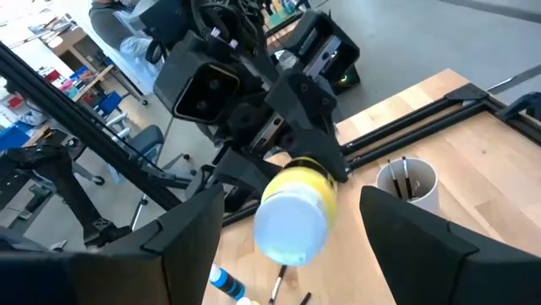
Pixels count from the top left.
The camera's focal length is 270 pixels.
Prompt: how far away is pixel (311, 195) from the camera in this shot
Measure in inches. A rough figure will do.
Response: 4 inches

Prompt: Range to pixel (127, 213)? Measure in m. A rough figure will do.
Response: 2.87 metres

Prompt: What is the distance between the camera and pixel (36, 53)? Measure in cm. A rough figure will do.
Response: 459 centimetres

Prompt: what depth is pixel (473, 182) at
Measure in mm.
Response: 479 millimetres

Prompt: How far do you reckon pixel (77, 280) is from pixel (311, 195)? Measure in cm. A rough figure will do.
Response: 8 centimetres

